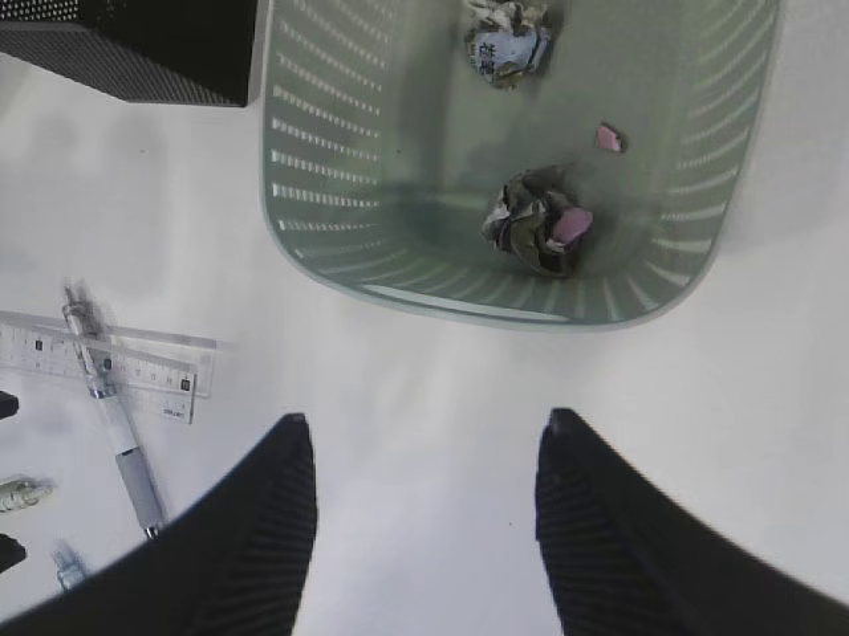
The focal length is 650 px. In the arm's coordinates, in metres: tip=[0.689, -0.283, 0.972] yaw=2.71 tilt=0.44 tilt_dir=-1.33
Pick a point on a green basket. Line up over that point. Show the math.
Green basket: pixel (393, 146)
Where the gripper would land: (524, 316)
Offset right in the image ≈ -0.061 m
Offset up in the image ≈ 0.078 m
Image right, in the arm's axes = (cos(yaw), sin(yaw)) = (cos(2.71), sin(2.71)) = (-0.908, 0.418)
Image up, in the arm's axes = (-sin(yaw), cos(yaw)) = (-0.418, -0.908)
Move = offset right × image right + offset up × image up = -0.061 × (-0.908, 0.418) + 0.078 × (-0.418, -0.908) = (0.023, -0.096) m
Goal = tip + move = (0.689, -0.283) + (0.023, -0.096) = (0.712, -0.379) m
Length of the move = √(0.023² + (-0.096)²) = 0.099 m
Lined up before the move (within 0.02 m)? 0.099 ≥ 0.02, so no
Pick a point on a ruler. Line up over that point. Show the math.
Ruler: pixel (161, 370)
Where the gripper would land: (524, 316)
Offset right in the image ≈ -0.186 m
Offset up in the image ≈ -0.033 m
Image right, in the arm's axes = (cos(yaw), sin(yaw)) = (cos(2.71), sin(2.71)) = (-0.908, 0.418)
Image up, in the arm's axes = (-sin(yaw), cos(yaw)) = (-0.418, -0.908)
Move = offset right × image right + offset up × image up = -0.186 × (-0.908, 0.418) + (-0.033) × (-0.418, -0.908) = (0.183, -0.048) m
Goal = tip + move = (0.689, -0.283) + (0.183, -0.048) = (0.872, -0.331) m
Length of the move = √(0.183² + (-0.048)²) = 0.189 m
Lined up before the move (within 0.02 m)? 0.189 ≥ 0.02, so no
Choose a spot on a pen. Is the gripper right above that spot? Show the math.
Pen: pixel (81, 318)
Where the gripper would land: (524, 316)
Offset right in the image ≈ -0.232 m
Offset up in the image ≈ -0.007 m
Image right, in the arm's axes = (cos(yaw), sin(yaw)) = (cos(2.71), sin(2.71)) = (-0.908, 0.418)
Image up, in the arm's axes = (-sin(yaw), cos(yaw)) = (-0.418, -0.908)
Move = offset right × image right + offset up × image up = -0.232 × (-0.908, 0.418) + (-0.007) × (-0.418, -0.908) = (0.214, -0.091) m
Goal = tip + move = (0.689, -0.283) + (0.214, -0.091) = (0.903, -0.374) m
Length of the move = √(0.214² + (-0.091)²) = 0.233 m
Lined up (within 0.02 m)? 0.233 ≥ 0.02, so no
